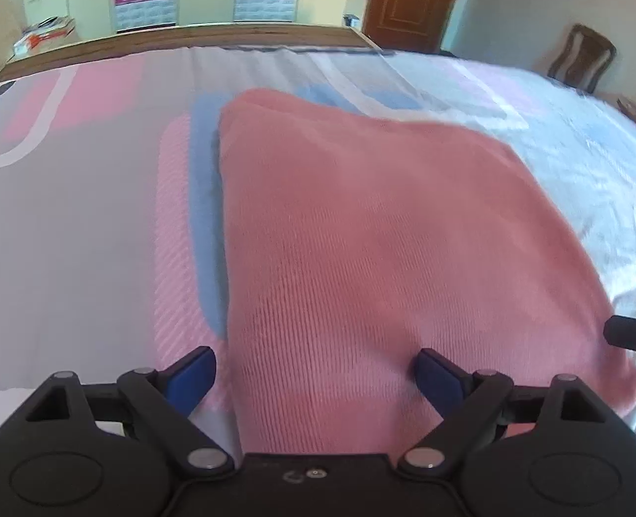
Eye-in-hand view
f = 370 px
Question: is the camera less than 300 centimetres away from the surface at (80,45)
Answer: Yes.

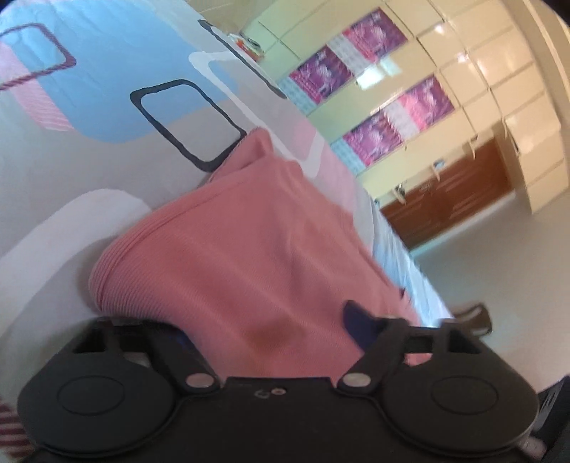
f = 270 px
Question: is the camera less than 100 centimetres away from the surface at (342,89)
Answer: No.

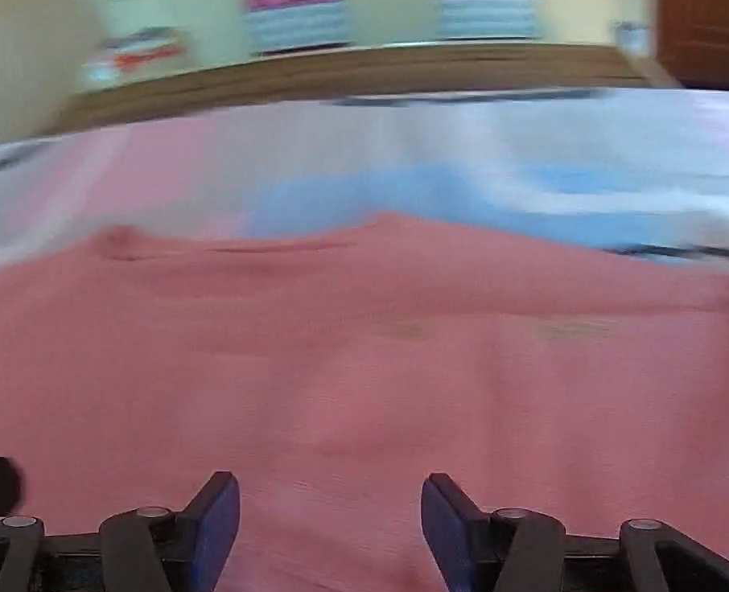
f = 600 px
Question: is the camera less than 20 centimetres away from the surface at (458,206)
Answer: No.

